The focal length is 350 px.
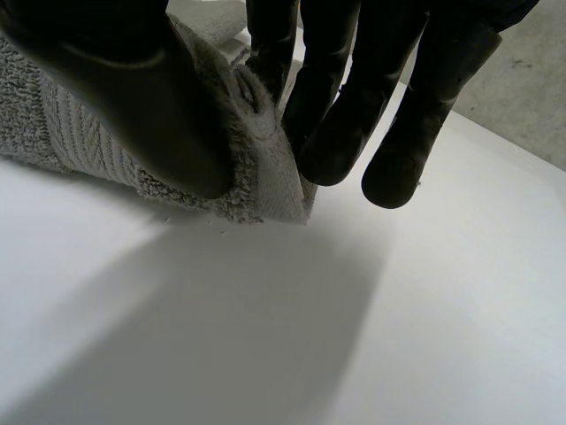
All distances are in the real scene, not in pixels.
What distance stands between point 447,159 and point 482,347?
0.248 metres

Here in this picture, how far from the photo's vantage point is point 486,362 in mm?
201

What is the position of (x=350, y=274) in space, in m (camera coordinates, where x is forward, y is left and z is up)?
(0.210, -0.043, -0.039)

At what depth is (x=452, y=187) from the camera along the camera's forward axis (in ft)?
1.095

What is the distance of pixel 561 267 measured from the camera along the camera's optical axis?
29.0 centimetres

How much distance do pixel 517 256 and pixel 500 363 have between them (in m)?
0.113

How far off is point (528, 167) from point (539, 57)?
0.619 feet

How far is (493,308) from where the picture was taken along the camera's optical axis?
0.755 feet

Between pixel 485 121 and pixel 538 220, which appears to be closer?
pixel 538 220

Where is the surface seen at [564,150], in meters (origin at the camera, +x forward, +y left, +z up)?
(0.570, -0.471, 0.097)

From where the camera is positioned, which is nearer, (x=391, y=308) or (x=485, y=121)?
(x=391, y=308)

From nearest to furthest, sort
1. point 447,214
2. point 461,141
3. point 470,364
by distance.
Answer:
point 470,364 → point 447,214 → point 461,141

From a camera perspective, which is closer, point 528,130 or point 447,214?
point 447,214

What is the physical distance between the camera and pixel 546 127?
570mm

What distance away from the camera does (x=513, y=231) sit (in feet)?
1.002

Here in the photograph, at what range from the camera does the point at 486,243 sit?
277mm

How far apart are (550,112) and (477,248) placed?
1.473 feet

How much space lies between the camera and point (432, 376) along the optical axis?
7.15 inches

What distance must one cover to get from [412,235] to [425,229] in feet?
0.056

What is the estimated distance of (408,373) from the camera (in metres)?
0.178

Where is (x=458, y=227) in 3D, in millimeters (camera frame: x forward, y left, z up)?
(279, -144, -15)

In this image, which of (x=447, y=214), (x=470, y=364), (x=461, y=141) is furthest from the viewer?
(x=461, y=141)

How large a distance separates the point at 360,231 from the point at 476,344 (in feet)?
0.315
